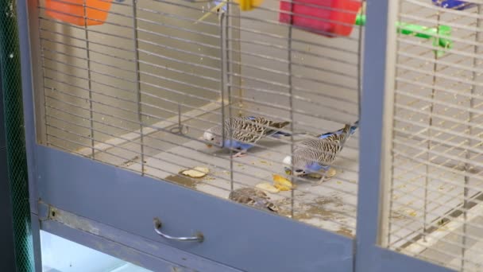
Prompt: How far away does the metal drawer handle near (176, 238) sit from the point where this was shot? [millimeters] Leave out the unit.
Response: 2086

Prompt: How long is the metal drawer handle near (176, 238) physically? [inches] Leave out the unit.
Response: 3.3

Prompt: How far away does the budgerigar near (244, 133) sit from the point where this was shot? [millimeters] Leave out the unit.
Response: 2325

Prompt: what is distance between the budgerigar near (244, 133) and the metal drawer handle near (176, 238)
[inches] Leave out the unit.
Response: 12.6

